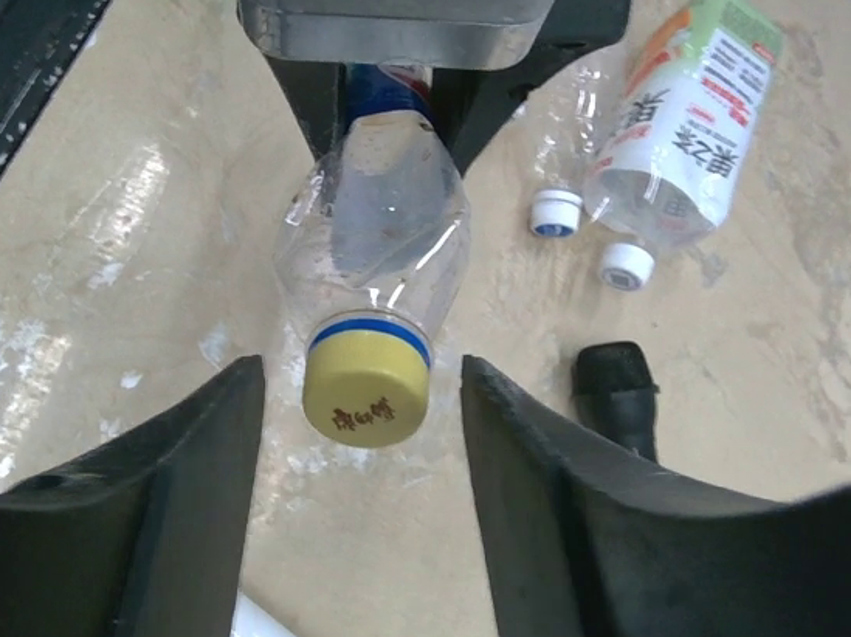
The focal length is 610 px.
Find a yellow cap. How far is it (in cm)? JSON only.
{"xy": [366, 377], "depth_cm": 13.5}
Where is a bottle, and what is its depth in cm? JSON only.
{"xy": [374, 237], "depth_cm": 16.2}
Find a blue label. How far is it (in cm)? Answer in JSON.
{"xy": [374, 87], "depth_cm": 20.0}
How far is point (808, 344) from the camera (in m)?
0.470
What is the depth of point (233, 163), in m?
0.366
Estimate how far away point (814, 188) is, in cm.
51.2
